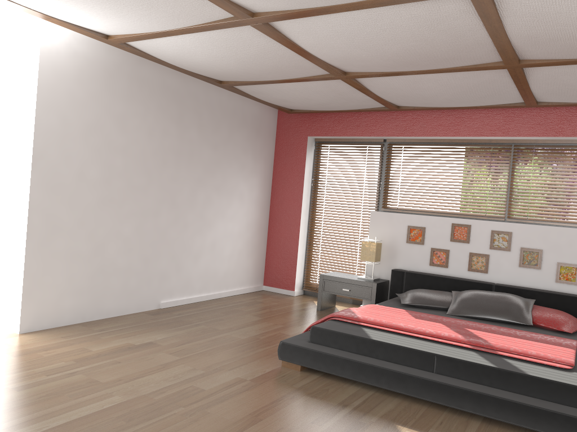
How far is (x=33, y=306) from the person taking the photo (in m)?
4.00

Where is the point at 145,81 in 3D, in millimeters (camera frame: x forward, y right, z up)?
(4782, -1367, 1286)

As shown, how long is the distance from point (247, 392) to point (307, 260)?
3647mm

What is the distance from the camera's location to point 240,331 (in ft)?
15.0

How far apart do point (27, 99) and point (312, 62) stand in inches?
89.7

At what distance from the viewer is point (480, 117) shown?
213 inches

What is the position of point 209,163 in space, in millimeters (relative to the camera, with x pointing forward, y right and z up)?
(5664, -897, 597)

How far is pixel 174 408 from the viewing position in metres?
2.80

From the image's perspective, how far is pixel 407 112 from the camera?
5.83 meters

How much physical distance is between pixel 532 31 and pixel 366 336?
2.23 meters

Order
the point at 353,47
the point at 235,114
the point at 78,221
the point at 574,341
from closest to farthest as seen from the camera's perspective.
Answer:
the point at 353,47
the point at 574,341
the point at 78,221
the point at 235,114

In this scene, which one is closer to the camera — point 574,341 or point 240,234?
point 574,341

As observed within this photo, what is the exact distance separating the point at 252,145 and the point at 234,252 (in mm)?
1374

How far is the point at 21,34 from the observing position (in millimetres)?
4002

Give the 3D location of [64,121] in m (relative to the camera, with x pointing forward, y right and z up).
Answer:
(4.10, -1.84, 0.78)

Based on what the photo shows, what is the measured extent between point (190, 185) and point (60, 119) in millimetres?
1639

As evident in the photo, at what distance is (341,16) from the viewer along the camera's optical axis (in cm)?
304

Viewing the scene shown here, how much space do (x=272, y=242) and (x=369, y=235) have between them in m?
1.45

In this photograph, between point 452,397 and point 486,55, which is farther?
point 486,55

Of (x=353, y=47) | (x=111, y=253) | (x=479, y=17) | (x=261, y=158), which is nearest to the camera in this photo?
(x=479, y=17)

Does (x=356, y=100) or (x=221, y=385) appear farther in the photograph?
(x=356, y=100)

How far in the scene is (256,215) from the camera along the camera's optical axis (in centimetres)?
654

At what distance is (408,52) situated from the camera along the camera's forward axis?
3462 mm
